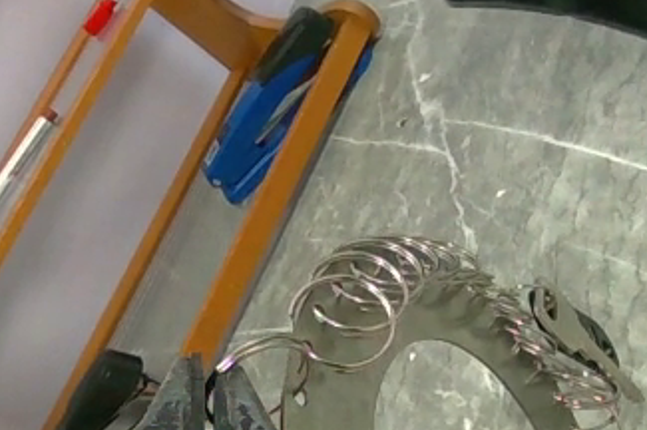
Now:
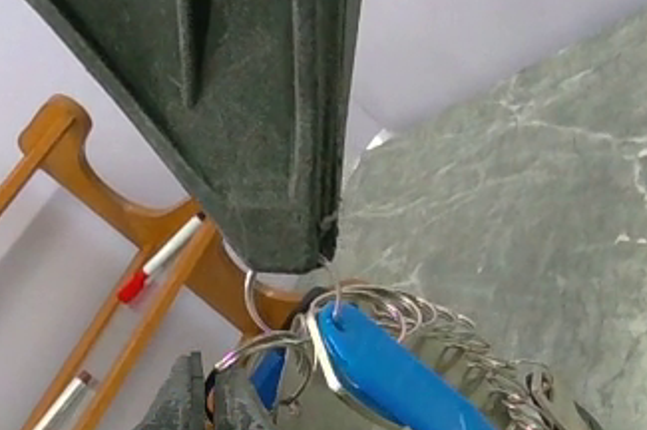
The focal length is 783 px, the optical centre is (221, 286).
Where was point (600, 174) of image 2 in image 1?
out of view
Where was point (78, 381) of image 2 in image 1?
[43, 120]
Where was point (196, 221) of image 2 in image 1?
out of view
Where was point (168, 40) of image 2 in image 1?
out of view
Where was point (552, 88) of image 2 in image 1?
out of view
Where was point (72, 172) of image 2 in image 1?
out of view
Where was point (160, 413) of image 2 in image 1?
on the gripper
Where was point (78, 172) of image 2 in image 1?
out of view
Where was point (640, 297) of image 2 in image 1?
out of view
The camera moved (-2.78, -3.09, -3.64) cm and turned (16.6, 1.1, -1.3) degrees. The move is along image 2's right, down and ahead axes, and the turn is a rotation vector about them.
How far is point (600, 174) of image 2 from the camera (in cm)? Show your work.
Same point in image 1: out of view, so can't triangulate
Depth by eye ≈ 53.8 cm
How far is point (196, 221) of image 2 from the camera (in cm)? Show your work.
Same point in image 1: out of view, so can't triangulate
Depth by eye ≈ 63.3 cm
